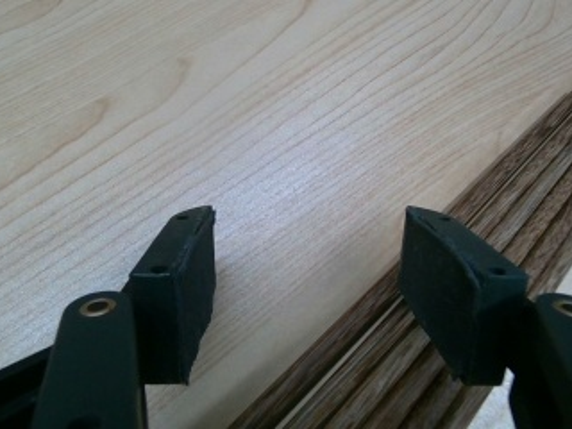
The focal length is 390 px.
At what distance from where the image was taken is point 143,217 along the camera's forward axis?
11.6cm

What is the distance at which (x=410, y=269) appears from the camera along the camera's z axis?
9.1cm

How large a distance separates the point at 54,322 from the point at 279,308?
61 millimetres

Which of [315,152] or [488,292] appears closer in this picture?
[488,292]

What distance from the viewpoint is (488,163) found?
0.138 metres

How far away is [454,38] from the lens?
16.3 centimetres

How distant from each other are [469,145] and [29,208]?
147 millimetres

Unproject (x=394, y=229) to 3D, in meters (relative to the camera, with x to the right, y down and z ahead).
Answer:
(0.034, 0.005, 0.123)

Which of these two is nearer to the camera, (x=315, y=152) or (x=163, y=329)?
(x=163, y=329)

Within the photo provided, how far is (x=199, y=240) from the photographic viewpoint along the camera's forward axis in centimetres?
8.1

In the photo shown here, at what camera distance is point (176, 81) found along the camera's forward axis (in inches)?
5.50

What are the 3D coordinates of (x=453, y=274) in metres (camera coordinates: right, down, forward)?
(0.031, 0.011, 0.074)

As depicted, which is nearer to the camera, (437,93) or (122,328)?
(122,328)

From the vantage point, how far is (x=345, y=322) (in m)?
0.108

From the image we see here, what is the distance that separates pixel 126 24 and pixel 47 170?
69mm

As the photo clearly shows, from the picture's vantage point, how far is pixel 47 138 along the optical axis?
0.124 meters

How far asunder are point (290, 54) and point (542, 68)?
0.103 m
